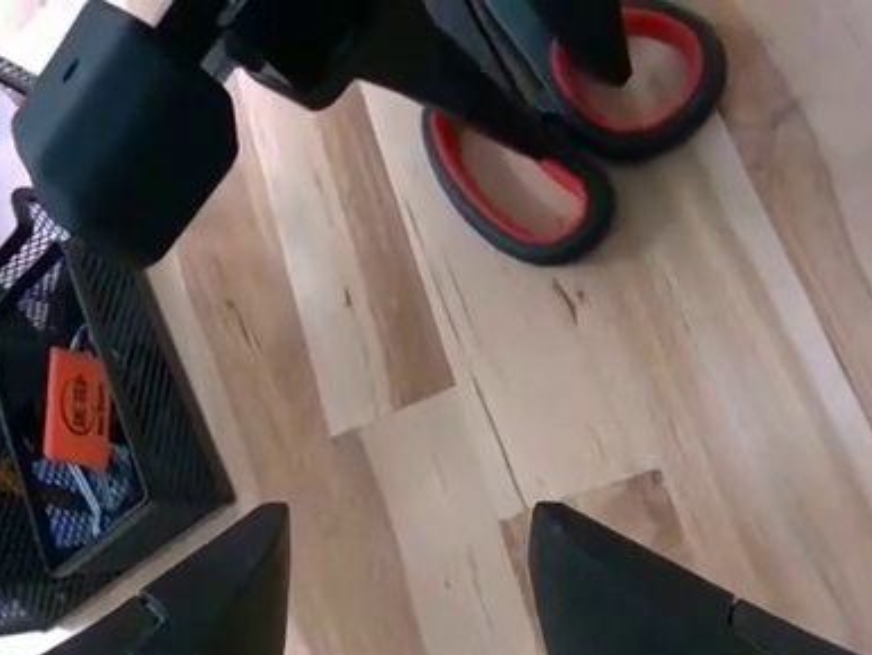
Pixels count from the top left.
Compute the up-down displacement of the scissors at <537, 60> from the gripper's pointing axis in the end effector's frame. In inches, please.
3.0 inches up

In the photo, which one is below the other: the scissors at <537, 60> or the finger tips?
The finger tips

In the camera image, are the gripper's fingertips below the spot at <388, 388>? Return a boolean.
True

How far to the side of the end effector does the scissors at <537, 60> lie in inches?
1.2 inches to the right

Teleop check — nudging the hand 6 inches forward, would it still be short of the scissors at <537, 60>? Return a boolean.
False

